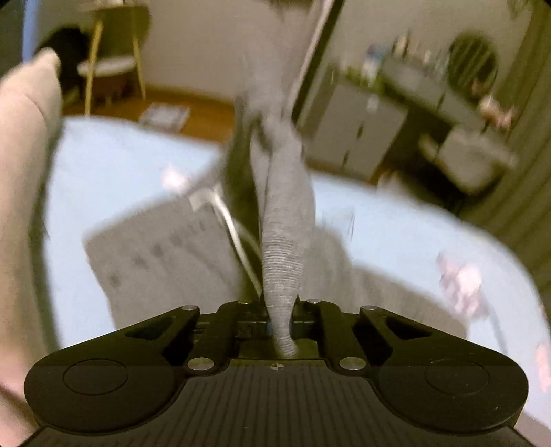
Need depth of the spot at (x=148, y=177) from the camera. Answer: Approx. 273 millimetres
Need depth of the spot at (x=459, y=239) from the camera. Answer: Approx. 411 millimetres
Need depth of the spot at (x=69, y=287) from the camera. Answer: Approx. 164 millimetres
